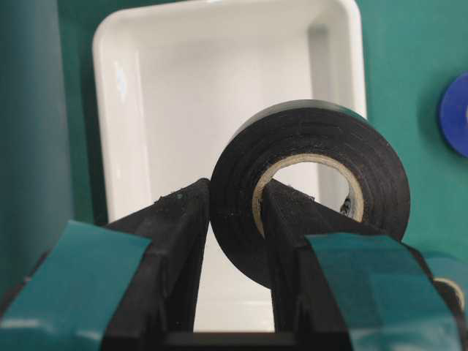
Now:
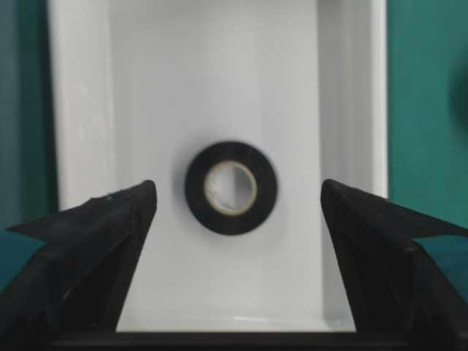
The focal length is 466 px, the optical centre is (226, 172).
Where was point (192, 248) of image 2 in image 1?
[216, 248]
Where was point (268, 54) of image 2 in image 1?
[271, 87]
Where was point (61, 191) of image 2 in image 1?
[109, 208]
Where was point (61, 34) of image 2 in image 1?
[102, 82]
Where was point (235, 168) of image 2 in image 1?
hidden
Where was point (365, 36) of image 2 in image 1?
[348, 74]
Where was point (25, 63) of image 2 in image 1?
[69, 102]
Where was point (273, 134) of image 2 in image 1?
hidden
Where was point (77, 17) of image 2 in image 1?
[112, 65]
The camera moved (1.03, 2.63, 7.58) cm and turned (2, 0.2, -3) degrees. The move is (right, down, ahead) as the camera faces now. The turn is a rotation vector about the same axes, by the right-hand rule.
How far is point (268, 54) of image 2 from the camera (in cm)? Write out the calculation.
Match in image 1: (271, 87)
Lens distortion: small
With the camera's turn undone = (271, 87) rotated by (-2, -0.2, 3) degrees = (273, 106)
Shift in y = 106 - 54 = 52 px
Pixels from centre = 106 - 172 = -66 px
Depth = (focal length * move down - pixels from centre * move ahead) / shift = (466 * 2.63 - (-66) * 7.58) / 52 = (1225.58 - (-500.28)) / 52 = 1725.86 / 52 = 33.2 cm
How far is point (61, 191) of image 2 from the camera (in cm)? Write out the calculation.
Match in image 1: (109, 208)
Lens distortion: small
With the camera's turn undone = (109, 208) rotated by (-2, -0.2, 3) degrees = (105, 218)
Shift in x = 105 - 61 = 44 px
Pixels from centre = 105 - 226 = -121 px
Depth = (focal length * move right - pixels from centre * move ahead) / shift = (466 * 1.03 - (-121) * 7.58) / 44 = (479.98 - (-917.18)) / 44 = 1397.16 / 44 = 31.8 cm
